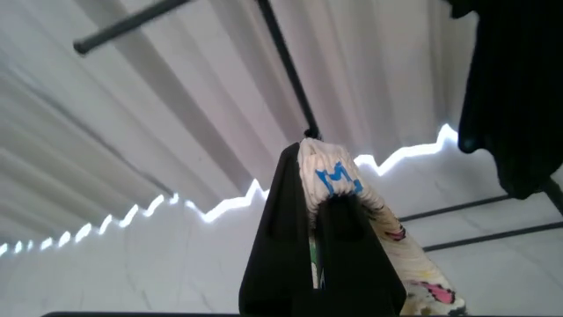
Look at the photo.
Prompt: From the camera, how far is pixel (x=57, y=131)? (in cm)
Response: The depth is 132.5 cm.

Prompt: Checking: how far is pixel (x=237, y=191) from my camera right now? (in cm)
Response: It's roughly 161.6 cm from the lens.

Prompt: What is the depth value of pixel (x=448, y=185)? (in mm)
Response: I'd estimate 1222 mm.

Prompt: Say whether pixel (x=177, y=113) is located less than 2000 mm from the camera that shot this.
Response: Yes

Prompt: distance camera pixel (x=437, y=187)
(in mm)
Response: It's roughly 1236 mm from the lens.

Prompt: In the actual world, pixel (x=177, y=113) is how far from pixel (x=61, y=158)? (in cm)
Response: Straight line: 72.4 cm.

